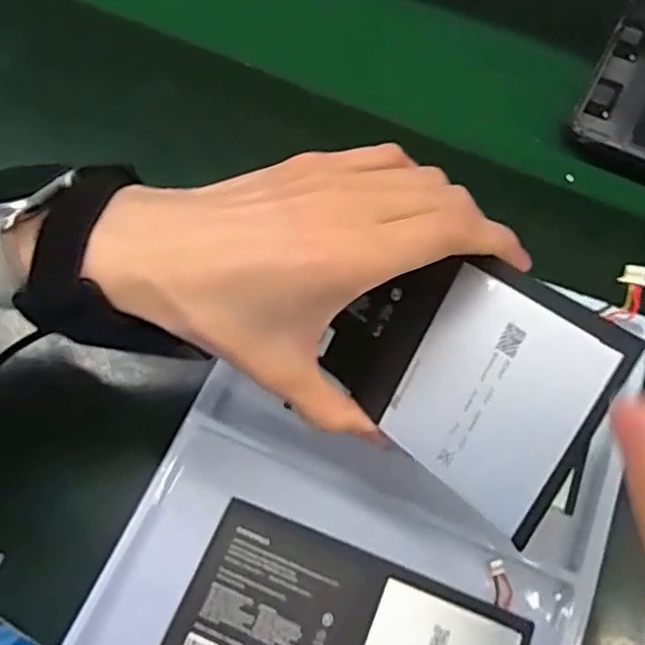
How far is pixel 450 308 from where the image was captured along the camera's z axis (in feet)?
0.880

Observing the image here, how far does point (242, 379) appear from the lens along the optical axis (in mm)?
402

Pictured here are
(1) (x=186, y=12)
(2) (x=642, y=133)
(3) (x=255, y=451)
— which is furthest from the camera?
(1) (x=186, y=12)

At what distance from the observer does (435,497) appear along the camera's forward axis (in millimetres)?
366

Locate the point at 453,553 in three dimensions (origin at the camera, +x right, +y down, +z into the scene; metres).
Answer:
(0.071, 0.123, 0.352)

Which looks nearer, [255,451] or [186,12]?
[255,451]

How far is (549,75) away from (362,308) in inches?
11.88

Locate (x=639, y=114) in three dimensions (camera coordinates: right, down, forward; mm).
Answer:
(227, -149, 442)

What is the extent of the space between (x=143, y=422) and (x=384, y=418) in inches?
7.61

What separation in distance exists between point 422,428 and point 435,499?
0.357 feet

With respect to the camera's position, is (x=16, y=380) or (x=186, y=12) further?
(x=186, y=12)

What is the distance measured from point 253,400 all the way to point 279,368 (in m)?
0.136

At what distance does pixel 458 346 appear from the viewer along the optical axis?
0.267m

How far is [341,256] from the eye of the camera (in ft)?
0.788

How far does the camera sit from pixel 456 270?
265mm

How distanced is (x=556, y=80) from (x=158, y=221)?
0.356 meters

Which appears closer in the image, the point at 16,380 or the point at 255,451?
the point at 255,451

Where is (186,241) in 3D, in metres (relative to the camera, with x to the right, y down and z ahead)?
(-0.050, -0.031, 0.254)

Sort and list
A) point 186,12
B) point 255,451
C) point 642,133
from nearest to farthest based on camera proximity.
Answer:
point 255,451
point 642,133
point 186,12

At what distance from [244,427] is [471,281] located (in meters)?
0.187

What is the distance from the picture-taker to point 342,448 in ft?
1.275

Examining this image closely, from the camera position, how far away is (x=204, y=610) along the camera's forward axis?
14.11 inches

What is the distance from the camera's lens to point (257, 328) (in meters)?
0.259
